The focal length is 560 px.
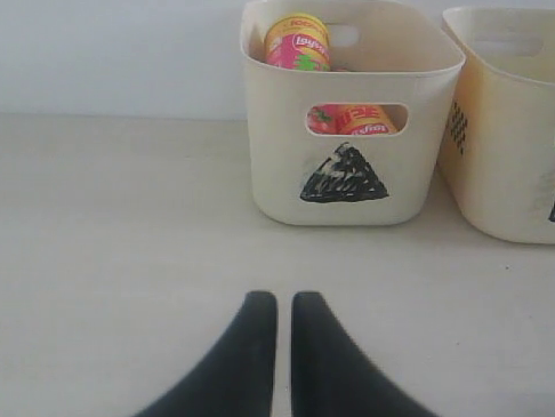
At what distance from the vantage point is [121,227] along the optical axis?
19.18 inches

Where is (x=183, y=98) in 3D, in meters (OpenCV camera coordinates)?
(-0.112, -0.131, 0.671)

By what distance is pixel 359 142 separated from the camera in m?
0.436

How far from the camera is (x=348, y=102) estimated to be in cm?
41.3

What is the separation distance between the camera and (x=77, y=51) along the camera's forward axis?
63.9 centimetres

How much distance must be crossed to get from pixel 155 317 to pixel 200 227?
112 mm

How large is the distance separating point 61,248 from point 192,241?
4.08 inches

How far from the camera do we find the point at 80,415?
32.9 cm

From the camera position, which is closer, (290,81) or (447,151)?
(290,81)

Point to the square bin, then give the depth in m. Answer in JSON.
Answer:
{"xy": [552, 123], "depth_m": 0.404}

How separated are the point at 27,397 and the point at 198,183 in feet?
0.863

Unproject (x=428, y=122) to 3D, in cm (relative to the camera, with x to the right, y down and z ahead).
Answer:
(11.7, -6.7, 43.3)

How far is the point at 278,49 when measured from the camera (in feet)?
1.840

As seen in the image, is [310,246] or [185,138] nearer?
[310,246]

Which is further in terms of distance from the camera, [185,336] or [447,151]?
[447,151]

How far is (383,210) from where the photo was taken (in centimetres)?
47.8

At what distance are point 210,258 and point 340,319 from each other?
0.119 m

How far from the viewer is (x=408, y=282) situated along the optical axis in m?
0.433

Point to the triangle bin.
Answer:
(346, 112)
